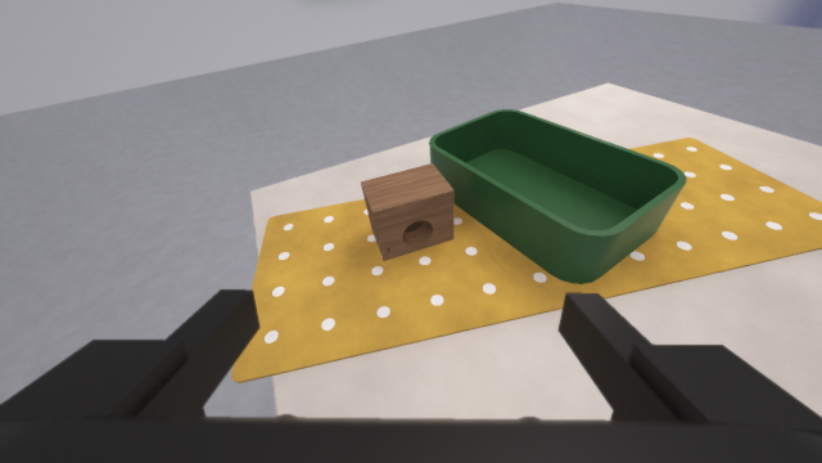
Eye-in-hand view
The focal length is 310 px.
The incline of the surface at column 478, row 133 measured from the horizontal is 90°.
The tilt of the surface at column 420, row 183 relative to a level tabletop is 0°.
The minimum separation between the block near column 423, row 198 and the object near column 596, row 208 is 2.7 cm.
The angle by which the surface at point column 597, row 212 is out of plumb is 90°.
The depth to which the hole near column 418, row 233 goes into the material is 2.4 cm.
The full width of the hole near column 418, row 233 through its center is 3.4 cm.
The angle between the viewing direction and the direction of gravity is 48°.
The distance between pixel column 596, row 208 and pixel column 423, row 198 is 21.3 cm.
